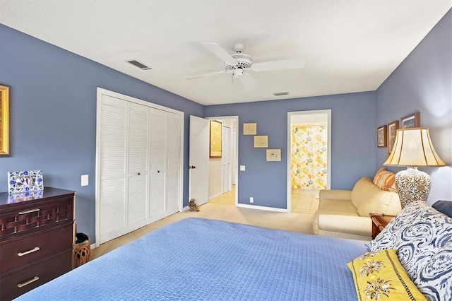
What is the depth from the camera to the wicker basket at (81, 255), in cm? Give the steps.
Edges: (89, 240), (73, 267)
Real span across the view: about 33.1 cm
Apparent span = sqrt((89 - 73)^2 + (267 - 240)^2) = 31 px
Focal length: about 220 px
Distance = focal length * real span / apparent span = 220 * 33.1 / 31 = 234.9 cm
